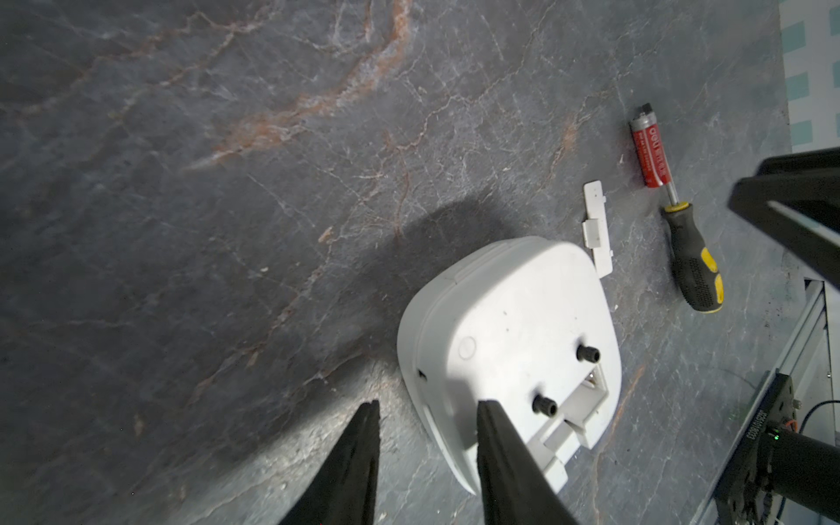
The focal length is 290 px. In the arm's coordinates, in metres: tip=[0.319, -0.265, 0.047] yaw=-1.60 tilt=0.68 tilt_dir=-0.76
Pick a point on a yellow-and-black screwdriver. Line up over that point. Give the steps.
Yellow-and-black screwdriver: at (695, 267)
Spot straight below the gripper: (385, 383)
Error right in the image ≈ 0.239 m
Error up in the image ≈ 0.043 m
Image right, in the arm's axes = (cos(yaw), sin(yaw)) = (cos(-1.60), sin(-1.60)) = (-0.029, -1.000)
Image up, in the arm's axes = (-sin(yaw), cos(yaw)) = (1.000, -0.029)
Move = error right * image right + error up * image up = 0.239 * (-0.029, -1.000) + 0.043 * (1.000, -0.029) = (0.036, -0.240) m
Target = tip + move = (0.319, -0.265) + (0.036, -0.240) = (0.355, -0.505) m
Distance to move = sqrt(0.036^2 + (-0.240)^2) = 0.243 m
Lined up already (within 0.02 m)? 0.243 >= 0.02, so no
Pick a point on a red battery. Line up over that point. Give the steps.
Red battery: at (645, 128)
Spot straight below the gripper: (385, 383)
Error right in the image ≈ 0.183 m
Error up in the image ≈ 0.132 m
Image right, in the arm's axes = (cos(yaw), sin(yaw)) = (cos(-1.60), sin(-1.60)) = (-0.029, -1.000)
Image up, in the arm's axes = (-sin(yaw), cos(yaw)) = (1.000, -0.029)
Move = error right * image right + error up * image up = 0.183 * (-0.029, -1.000) + 0.132 * (1.000, -0.029) = (0.127, -0.187) m
Target = tip + move = (0.319, -0.265) + (0.127, -0.187) = (0.446, -0.452) m
Distance to move = sqrt(0.127^2 + (-0.187)^2) = 0.226 m
Lined up already (within 0.02 m)? 0.226 >= 0.02, so no
